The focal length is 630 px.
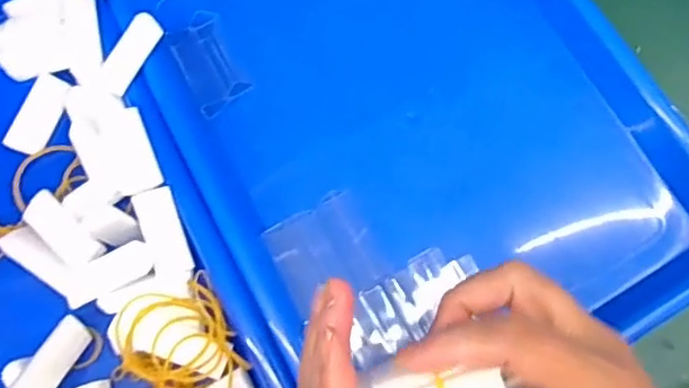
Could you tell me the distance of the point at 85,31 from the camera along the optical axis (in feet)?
1.22

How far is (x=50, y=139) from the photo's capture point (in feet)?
1.25

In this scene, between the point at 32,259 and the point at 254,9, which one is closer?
the point at 32,259

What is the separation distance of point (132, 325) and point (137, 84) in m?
0.13

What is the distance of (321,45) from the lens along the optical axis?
1.310 ft

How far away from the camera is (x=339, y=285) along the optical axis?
9.57 inches

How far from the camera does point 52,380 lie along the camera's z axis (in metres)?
0.34

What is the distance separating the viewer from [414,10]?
39.8cm

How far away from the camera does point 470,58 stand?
388mm

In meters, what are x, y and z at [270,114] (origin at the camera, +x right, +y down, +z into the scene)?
(-0.044, -0.049, 0.383)

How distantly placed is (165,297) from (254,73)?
0.454ft

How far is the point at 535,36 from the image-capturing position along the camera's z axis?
373 mm

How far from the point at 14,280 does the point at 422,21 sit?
0.28 meters

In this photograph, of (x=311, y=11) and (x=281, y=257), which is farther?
(x=311, y=11)

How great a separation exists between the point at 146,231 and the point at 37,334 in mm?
75

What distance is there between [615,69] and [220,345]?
0.27m

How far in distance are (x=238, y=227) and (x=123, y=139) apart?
76mm

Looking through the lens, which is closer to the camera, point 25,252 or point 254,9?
point 25,252

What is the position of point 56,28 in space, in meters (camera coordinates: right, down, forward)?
(-0.167, -0.098, 0.377)

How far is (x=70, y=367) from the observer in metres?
0.34

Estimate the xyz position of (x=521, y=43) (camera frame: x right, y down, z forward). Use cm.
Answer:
(11.0, -9.3, 37.5)
